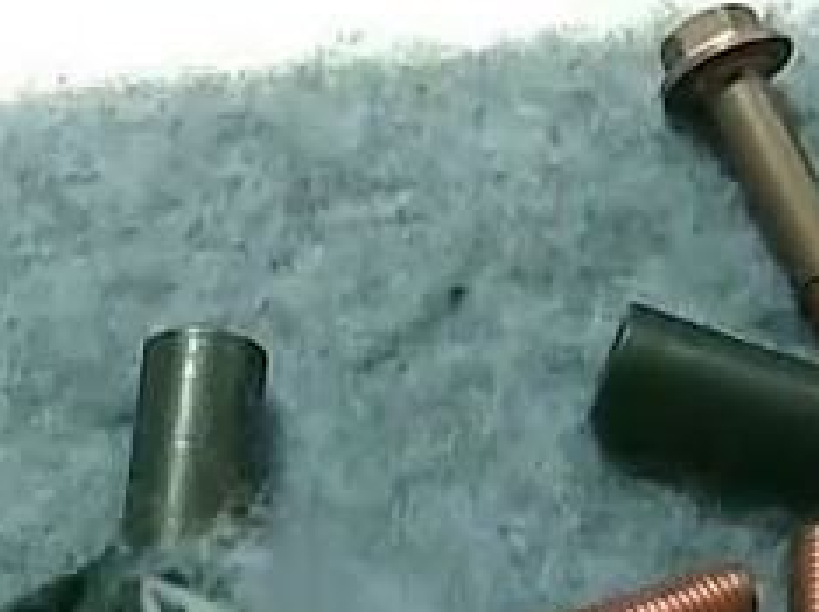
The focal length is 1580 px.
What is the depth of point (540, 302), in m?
0.236
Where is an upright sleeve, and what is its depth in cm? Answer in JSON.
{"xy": [201, 428], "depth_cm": 21.5}
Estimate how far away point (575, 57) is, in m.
0.254
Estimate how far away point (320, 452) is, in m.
0.227
